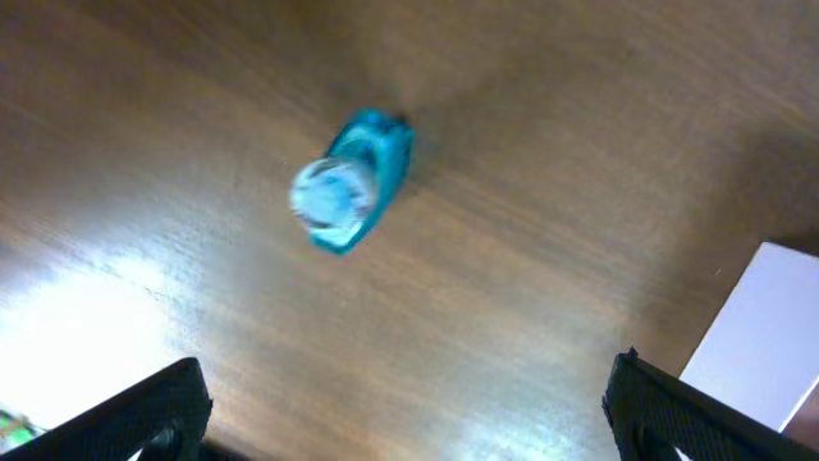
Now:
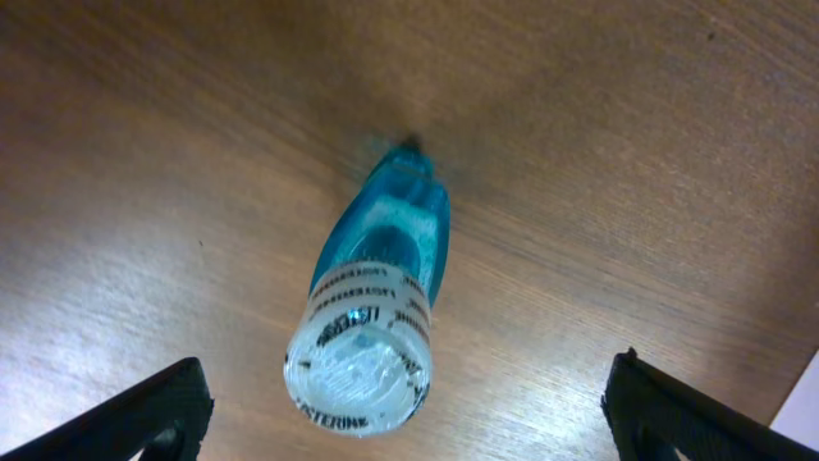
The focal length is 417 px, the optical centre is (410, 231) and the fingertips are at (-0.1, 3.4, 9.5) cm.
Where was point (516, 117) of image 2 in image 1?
[480, 105]
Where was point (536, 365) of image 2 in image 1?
[491, 305]
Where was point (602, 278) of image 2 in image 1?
[544, 236]
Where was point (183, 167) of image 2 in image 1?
[229, 123]
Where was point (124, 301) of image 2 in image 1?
[176, 226]
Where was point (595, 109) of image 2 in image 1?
[542, 102]
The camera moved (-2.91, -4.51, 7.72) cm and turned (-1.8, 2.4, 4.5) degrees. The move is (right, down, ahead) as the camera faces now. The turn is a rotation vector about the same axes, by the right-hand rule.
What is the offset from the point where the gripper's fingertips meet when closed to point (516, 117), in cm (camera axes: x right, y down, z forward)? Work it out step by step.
In image 1: (480, 105)
Lens distortion: small
Without the rotation = (480, 105) rotated by (1.8, -2.4, -4.5) degrees = (452, 87)
Disparity in x = 452 - 516 = -64 px
Pixels from centre = 452 - 410 = 42 px
Depth = (focal length · move right - pixels from centre · move ahead) / disparity = (417 · (-2.91) - 42 · 7.72) / (-64) = (-1213.47 - 324.24) / (-64) = -1537.71 / (-64) = 24.0 cm
Right of the camera = (x - centre x) · depth / focal length = (516 - 410) · 24.0 / 417 = 6.1 cm
Down from the camera = (y - centre y) · depth / focal length = (117 - 231) · 24.0 / 417 = -6.6 cm
From the fingertips = (right, down, depth) - fingertips = (6.1, -6.6, 24.0) - (-0.1, 3.4, 9.5) = (6.2, -10.0, 14.5) cm
Between the fingers? no
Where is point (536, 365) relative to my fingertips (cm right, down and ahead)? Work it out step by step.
In image 1: (491, 305)
Lens distortion: small
Without the rotation = (491, 305) rotated by (1.8, -2.4, -4.5) degrees = (478, 285)
Disparity in y = 285 - 365 = -80 px
Pixels from centre = 285 - 231 = 54 px
Depth = (focal length · move down - pixels from centre · move ahead) / disparity = (417 · (-4.51) - 54 · 7.72) / (-80) = (-1880.67 - 416.88) / (-80) = -2297.55 / (-80) = 28.7 cm
Right of the camera = (x - centre x) · depth / focal length = (536 - 410) · 28.7 / 417 = 8.7 cm
Down from the camera = (y - centre y) · depth / focal length = (365 - 231) · 28.7 / 417 = 9.2 cm
From the fingertips = (right, down, depth) - fingertips = (8.7, 9.2, 28.7) - (-0.1, 3.4, 9.5) = (8.8, 5.8, 19.2) cm
Between the fingers? no
